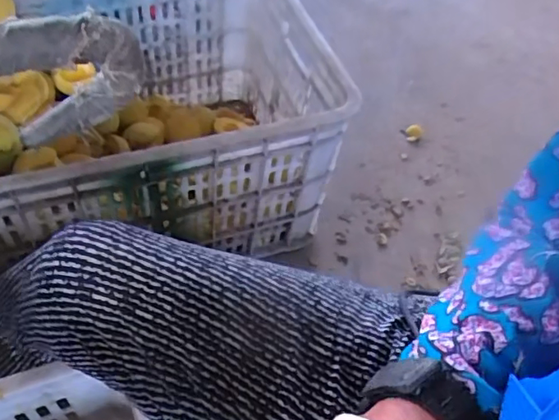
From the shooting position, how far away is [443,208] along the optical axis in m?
0.955

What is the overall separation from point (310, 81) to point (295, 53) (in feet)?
0.216

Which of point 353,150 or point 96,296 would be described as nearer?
point 96,296

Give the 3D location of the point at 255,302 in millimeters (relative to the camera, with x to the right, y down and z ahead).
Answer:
(-17, 63, 378)

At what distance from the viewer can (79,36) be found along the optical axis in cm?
85.6

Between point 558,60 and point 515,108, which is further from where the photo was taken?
point 558,60

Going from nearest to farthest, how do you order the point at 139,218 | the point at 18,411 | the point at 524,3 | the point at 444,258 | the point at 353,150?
1. the point at 18,411
2. the point at 139,218
3. the point at 444,258
4. the point at 353,150
5. the point at 524,3

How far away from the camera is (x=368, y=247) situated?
2.904 feet

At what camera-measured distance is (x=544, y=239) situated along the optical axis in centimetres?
28.1

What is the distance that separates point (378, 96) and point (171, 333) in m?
0.840

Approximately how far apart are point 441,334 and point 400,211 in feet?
2.249

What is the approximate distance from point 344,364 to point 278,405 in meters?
0.053

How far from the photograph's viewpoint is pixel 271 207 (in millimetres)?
774

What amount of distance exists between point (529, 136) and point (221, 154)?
68.2 cm

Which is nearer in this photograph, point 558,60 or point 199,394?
point 199,394

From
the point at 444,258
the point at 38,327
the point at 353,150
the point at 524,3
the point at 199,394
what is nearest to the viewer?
the point at 199,394

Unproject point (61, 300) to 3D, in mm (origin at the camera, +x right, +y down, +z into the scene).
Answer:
(-149, 61, 366)

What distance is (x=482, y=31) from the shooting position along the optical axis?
132.4cm

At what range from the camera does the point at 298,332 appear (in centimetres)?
37.7

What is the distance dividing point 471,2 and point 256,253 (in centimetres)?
93.3

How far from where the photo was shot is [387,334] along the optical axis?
38.9cm

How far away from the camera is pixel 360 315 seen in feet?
1.307

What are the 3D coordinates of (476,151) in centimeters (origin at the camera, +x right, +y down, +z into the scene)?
(35.0, -10.1, 103.3)
